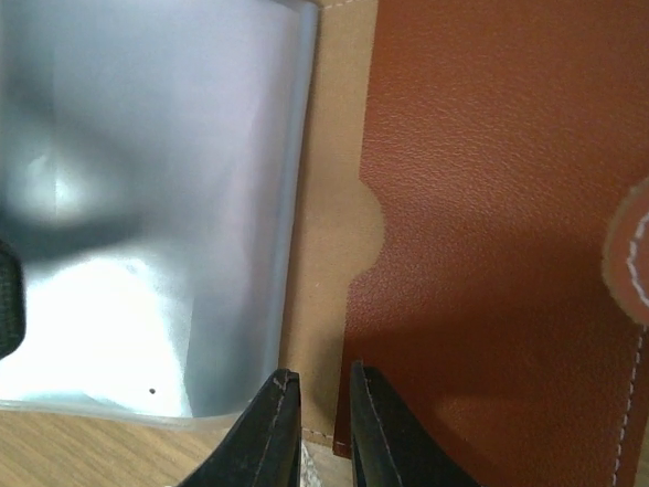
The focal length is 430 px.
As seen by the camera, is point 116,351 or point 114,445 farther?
point 114,445

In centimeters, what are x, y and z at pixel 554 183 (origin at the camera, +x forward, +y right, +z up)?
(8.1, 4.3, 1.1)

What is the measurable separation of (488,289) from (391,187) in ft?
0.095

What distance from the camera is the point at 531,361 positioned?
0.273ft

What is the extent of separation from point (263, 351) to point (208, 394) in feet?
0.050

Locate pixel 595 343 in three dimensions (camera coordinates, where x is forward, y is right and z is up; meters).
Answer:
(0.079, 0.050, -0.019)

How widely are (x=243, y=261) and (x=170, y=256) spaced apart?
0.015 m

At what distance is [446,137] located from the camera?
88mm

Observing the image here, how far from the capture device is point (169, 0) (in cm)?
8.8

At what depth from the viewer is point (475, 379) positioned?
0.087 m

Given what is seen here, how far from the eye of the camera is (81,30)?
8.6 cm

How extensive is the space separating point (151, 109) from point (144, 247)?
2.9cm

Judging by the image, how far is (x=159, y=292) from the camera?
0.303 feet

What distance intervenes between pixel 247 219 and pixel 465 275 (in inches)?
1.86

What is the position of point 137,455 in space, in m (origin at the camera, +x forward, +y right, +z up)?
(0.123, -0.054, -0.061)

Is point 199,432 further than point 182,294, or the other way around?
point 199,432

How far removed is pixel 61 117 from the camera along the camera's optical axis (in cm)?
8.6

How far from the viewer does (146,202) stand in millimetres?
90

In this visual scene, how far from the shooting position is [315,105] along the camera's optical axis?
0.326 feet

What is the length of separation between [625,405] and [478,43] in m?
0.074
